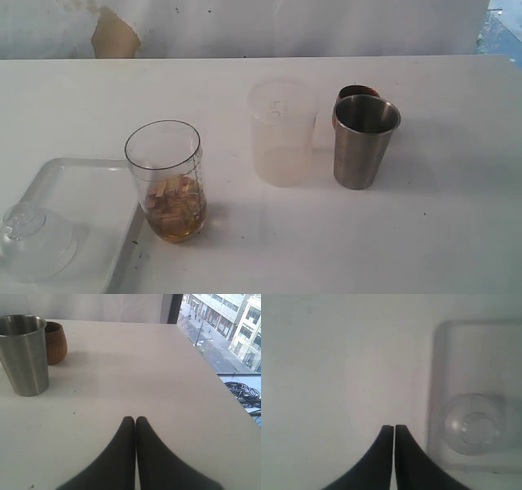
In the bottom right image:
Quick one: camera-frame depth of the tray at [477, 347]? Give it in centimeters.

31.4 centimeters

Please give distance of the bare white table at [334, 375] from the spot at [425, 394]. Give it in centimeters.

16.1 centimeters

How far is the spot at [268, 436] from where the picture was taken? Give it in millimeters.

368 millimeters

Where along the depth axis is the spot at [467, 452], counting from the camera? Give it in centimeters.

30.4 centimeters

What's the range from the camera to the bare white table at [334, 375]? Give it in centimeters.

35.3 centimeters

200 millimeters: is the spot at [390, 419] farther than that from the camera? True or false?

true

